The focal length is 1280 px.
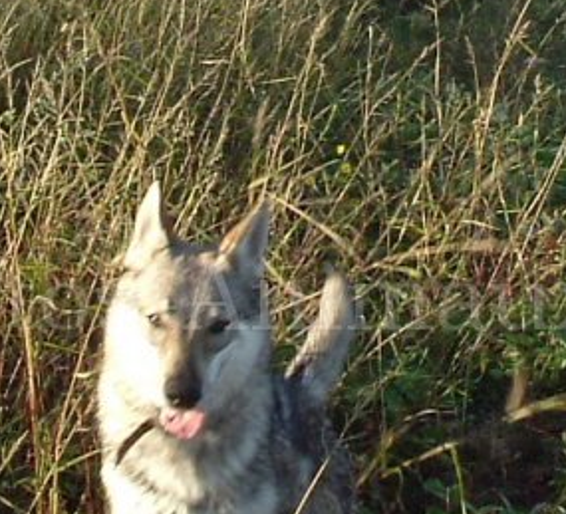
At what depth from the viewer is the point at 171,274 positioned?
3.09 meters

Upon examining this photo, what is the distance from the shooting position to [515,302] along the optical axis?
4787 mm

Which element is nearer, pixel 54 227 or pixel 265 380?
pixel 265 380

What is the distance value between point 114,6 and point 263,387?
309 cm

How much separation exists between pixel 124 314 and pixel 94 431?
1.47ft

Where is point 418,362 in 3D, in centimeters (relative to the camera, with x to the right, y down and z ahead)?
(47, 37, 445)

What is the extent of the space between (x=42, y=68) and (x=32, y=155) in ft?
2.48

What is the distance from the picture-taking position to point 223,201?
192 inches

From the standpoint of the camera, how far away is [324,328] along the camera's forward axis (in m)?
3.45

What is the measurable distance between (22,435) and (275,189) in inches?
64.9

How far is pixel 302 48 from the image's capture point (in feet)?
21.1

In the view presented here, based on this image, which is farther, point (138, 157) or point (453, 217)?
point (453, 217)

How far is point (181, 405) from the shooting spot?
9.53 feet

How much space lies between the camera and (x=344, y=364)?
3858mm

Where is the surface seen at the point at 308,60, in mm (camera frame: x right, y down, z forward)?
(101, -774, 5054)

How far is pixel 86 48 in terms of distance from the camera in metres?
4.84

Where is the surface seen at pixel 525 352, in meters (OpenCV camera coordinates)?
(0.88, 0.35, 4.61)

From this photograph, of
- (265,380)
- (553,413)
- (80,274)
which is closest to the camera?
(265,380)

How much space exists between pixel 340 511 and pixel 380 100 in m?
3.03

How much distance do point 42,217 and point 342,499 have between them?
130 centimetres

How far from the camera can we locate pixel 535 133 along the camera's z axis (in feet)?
20.4

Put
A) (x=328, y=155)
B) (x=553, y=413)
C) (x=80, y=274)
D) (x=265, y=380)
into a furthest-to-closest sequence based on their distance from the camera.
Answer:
(x=328, y=155), (x=553, y=413), (x=80, y=274), (x=265, y=380)

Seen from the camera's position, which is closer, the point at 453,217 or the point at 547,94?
the point at 453,217
